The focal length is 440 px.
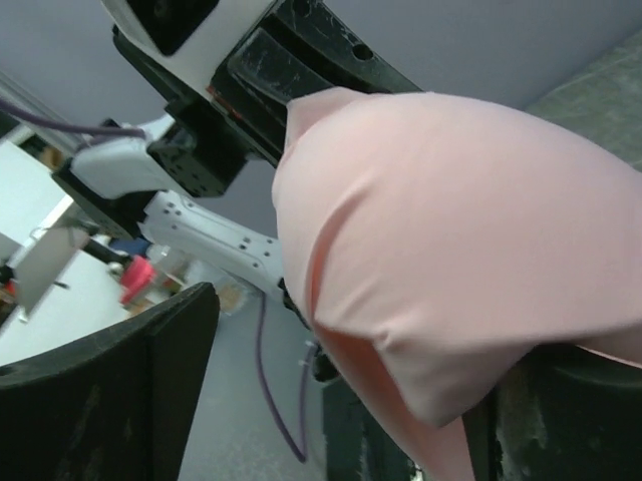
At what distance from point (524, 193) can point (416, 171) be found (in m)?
0.026

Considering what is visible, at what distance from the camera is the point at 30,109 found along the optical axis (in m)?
0.675

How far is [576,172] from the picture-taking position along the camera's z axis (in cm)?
9.9

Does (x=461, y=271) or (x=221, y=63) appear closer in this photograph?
(x=461, y=271)

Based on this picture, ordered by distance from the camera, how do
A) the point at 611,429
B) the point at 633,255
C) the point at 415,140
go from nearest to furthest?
the point at 611,429
the point at 633,255
the point at 415,140

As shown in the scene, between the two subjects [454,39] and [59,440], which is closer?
[59,440]

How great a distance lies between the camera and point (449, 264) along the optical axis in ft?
0.318

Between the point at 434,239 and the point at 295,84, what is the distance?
11.5 cm

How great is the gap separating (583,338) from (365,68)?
0.144 m

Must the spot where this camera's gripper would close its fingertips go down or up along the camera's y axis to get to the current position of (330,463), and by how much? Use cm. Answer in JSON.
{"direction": "down", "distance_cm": 23.5}

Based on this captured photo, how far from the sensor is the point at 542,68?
0.650 m

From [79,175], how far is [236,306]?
19.91 inches

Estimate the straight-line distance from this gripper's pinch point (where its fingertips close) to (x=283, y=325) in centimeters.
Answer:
62.3

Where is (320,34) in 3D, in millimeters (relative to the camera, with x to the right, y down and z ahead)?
(0, -90, 189)

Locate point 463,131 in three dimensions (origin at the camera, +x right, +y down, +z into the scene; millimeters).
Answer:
(37, -28, 111)

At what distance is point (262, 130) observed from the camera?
0.199 meters

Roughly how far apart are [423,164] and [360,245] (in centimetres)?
2.6

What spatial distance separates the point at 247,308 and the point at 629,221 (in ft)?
2.782

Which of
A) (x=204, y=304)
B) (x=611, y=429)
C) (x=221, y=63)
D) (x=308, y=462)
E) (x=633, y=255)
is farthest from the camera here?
(x=308, y=462)

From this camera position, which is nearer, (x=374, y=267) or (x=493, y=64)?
(x=374, y=267)

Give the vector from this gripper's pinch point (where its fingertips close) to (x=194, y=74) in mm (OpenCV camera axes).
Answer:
(-59, -92, 47)

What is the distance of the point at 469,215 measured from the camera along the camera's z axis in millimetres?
98

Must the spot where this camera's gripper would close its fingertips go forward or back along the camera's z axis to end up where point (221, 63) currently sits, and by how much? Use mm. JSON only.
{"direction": "forward", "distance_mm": 45}

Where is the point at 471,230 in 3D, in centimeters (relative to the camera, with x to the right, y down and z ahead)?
(3.4, -0.2, 9.7)

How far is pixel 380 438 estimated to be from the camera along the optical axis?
469 mm

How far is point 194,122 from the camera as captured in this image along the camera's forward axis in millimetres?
309

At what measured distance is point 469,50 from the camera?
63.7 cm
